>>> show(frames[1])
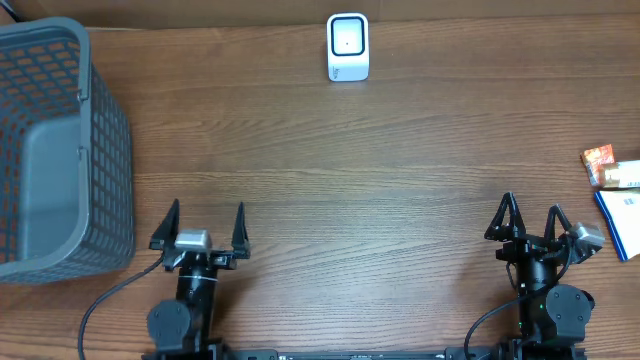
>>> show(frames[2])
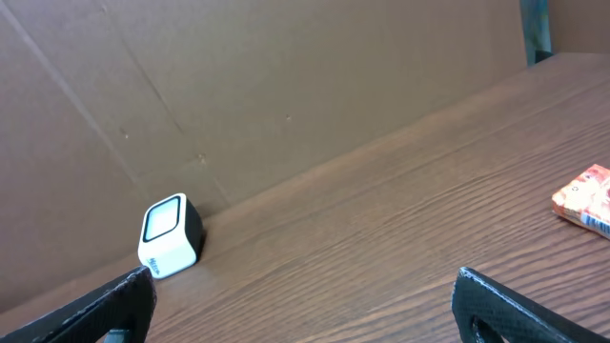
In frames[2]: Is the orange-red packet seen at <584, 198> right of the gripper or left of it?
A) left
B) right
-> B)
